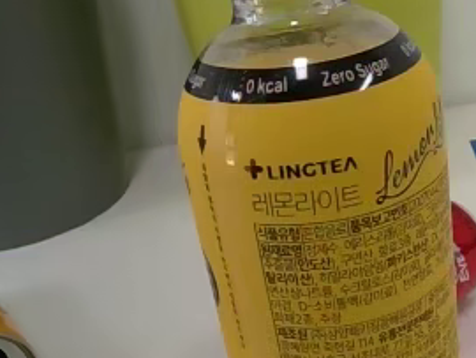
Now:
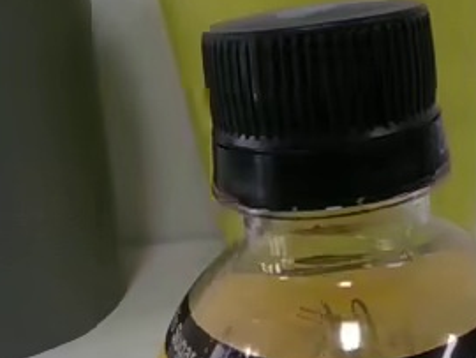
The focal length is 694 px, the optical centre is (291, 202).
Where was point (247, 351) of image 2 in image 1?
[236, 67]
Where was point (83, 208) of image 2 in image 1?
[87, 106]
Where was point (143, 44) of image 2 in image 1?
out of view
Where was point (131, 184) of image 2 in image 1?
[126, 91]
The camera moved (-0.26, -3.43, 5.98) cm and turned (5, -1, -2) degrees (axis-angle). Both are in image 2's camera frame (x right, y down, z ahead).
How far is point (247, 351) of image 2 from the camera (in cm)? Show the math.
Match in image 1: (236, 67)
Lens distortion: small
Without the rotation = (236, 67) rotated by (-5, 1, 2) degrees = (252, 127)
Shift in y = 127 - 351 = -224 px
Pixels from centre = 127 - 202 = -75 px
Depth = (focal length · move down - pixels from centre · move ahead) / shift = (694 · (-3.43) - (-75) · 5.98) / (-224) = (-2380.42 - (-448.5)) / (-224) = -1931.92 / (-224) = 8.6 cm
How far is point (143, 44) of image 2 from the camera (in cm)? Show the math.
Match in image 1: out of view, so can't triangulate
Depth by eye ≈ 50.5 cm
